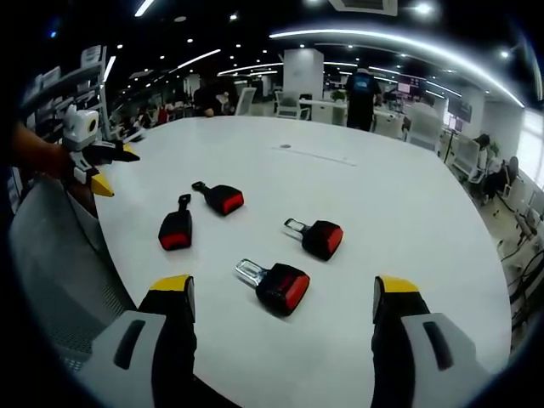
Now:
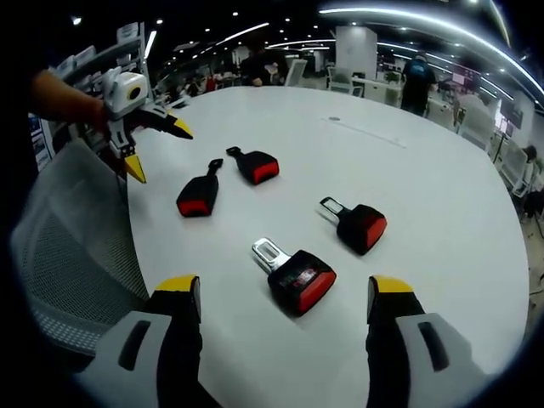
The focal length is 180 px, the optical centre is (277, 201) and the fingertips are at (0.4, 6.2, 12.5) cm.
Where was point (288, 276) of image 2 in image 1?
[273, 284]
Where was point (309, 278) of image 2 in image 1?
[290, 282]
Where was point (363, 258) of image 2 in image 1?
[328, 263]
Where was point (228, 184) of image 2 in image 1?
[199, 217]
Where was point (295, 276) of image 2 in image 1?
[278, 283]
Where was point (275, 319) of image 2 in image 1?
[266, 321]
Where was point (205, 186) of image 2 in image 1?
[181, 220]
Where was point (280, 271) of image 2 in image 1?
[265, 282]
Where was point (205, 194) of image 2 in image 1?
[183, 227]
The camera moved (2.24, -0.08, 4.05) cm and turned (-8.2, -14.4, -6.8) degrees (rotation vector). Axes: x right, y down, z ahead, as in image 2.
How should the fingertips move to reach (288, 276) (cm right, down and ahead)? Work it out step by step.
Match in image 1: (273, 284)
Lens distortion: too large to triangulate
Depth by eye ~ 14.5 cm
Right of the camera ~ 1.0 cm
Down from the camera ~ 6.4 cm
Offset = (right, down, depth) - fingertips = (1.0, 6.4, 14.5) - (0.4, 6.2, 12.5) = (0.6, 0.2, 2.0) cm
Between the fingers? no
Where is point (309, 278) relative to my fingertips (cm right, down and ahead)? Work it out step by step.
Match in image 1: (290, 282)
Lens distortion: small
Without the rotation = (290, 282) rotated by (8.2, 14.4, 6.8) degrees = (327, 259)
Parallax in y = 259 - 278 = -19 px
Pixels from centre = 259 - 201 = 58 px
Depth = (focal length * move down - pixels from centre * move ahead) / parallax = (180 * (-0.08) - 58 * 4.05) / (-19) = (-14.4 - 234.9) / (-19) = -249.3 / (-19) = 13.1 cm
Right of the camera ~ 2.6 cm
Down from the camera ~ 6.0 cm
Offset = (right, down, depth) - fingertips = (2.6, 6.0, 13.1) - (0.4, 6.2, 12.5) = (2.2, -0.2, 0.6) cm
Between the fingers? maybe
